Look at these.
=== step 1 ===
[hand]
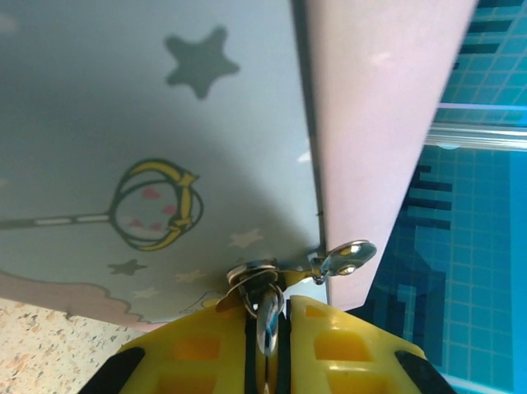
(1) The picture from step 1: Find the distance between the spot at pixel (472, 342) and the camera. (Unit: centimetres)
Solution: 59
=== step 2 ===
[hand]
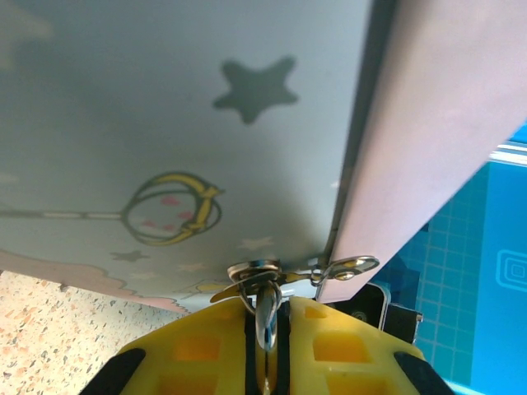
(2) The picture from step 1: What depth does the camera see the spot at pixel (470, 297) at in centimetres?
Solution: 62
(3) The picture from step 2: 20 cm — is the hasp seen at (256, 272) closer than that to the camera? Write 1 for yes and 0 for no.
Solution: 1
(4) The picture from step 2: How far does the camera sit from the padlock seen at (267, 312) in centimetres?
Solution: 6
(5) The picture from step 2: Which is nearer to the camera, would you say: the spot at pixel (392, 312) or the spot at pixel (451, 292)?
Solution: spot at pixel (392, 312)
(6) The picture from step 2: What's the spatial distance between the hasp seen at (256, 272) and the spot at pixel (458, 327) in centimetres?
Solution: 71
